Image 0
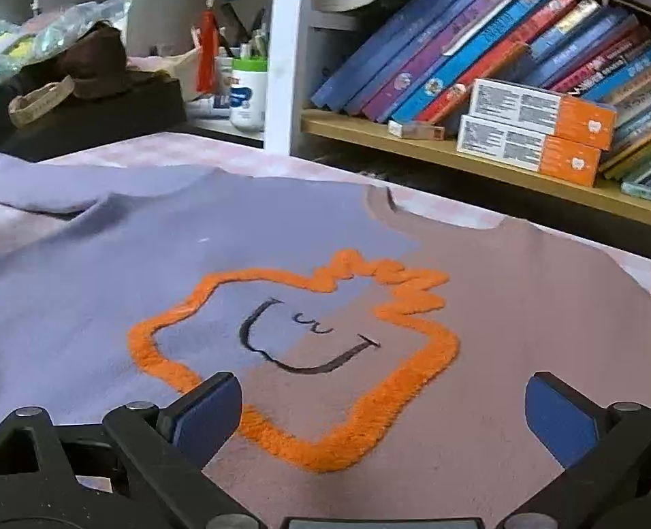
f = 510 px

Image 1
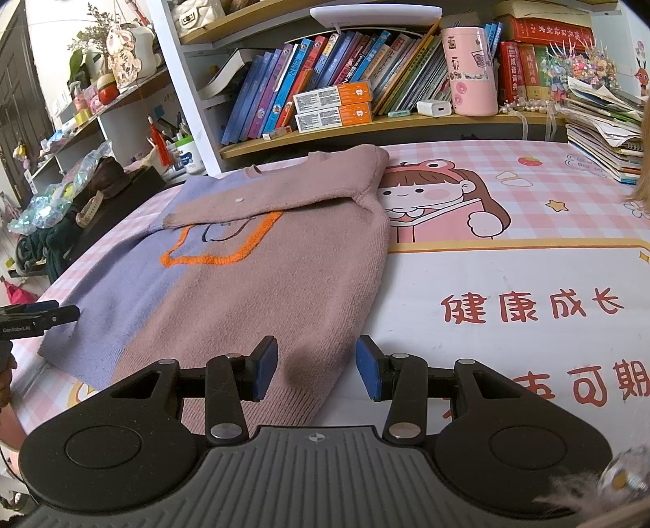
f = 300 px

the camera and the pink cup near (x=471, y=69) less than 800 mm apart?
Yes.
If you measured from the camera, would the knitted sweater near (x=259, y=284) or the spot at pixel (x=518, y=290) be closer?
spot at pixel (x=518, y=290)
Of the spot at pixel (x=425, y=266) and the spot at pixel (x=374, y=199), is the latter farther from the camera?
Yes.
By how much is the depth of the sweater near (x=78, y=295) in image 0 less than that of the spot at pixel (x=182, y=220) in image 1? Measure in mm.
123
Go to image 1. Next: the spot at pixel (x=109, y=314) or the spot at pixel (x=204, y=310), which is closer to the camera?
spot at pixel (x=204, y=310)
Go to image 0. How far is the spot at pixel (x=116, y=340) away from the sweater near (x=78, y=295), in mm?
54
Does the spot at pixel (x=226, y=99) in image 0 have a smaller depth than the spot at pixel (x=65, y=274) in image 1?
No.
